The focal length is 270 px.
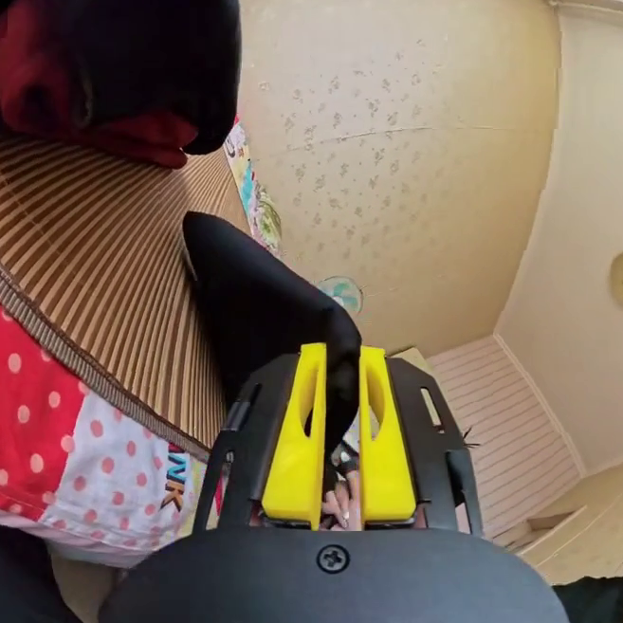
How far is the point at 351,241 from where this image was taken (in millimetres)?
2380

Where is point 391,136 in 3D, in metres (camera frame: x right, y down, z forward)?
(0.570, -1.399, 1.814)

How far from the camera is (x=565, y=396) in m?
2.43

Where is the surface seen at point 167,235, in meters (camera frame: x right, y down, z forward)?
(-0.206, -0.112, 0.352)

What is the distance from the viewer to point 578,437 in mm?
2143

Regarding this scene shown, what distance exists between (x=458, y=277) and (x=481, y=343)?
1.59 metres

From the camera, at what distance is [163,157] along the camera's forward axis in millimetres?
362

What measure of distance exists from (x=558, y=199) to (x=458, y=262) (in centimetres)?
145.0

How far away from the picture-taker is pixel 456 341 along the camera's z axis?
3645 mm

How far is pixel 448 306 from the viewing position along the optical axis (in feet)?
10.24

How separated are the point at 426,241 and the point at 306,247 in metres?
1.19

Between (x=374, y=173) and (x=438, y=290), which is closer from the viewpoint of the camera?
(x=374, y=173)

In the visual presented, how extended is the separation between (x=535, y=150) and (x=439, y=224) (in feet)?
4.64

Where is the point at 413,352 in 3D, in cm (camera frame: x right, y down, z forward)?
(137.6, 53.4, 339.4)

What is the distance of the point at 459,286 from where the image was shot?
2.94m

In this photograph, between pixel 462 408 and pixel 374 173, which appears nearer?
pixel 374 173

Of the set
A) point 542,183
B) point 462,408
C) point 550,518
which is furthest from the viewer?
point 462,408

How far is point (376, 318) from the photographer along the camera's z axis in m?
3.04

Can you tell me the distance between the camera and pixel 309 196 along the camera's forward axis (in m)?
2.06

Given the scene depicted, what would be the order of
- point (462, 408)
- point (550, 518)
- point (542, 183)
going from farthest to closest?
1. point (462, 408)
2. point (542, 183)
3. point (550, 518)

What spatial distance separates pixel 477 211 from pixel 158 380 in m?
2.98

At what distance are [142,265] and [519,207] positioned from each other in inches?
133.47
